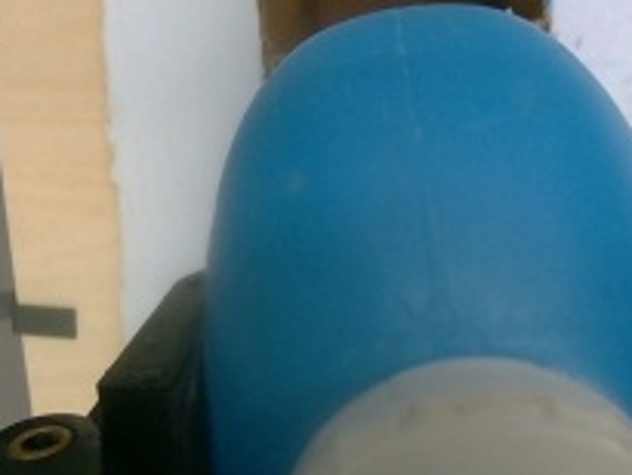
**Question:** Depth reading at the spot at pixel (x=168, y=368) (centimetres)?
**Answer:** 7.6 cm.

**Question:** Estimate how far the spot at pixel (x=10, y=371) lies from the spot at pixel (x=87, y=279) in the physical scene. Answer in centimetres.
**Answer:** 87.8 cm.

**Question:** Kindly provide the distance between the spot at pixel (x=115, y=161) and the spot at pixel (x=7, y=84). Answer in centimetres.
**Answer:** 8.2 cm.

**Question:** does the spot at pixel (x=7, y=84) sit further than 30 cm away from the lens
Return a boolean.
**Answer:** True

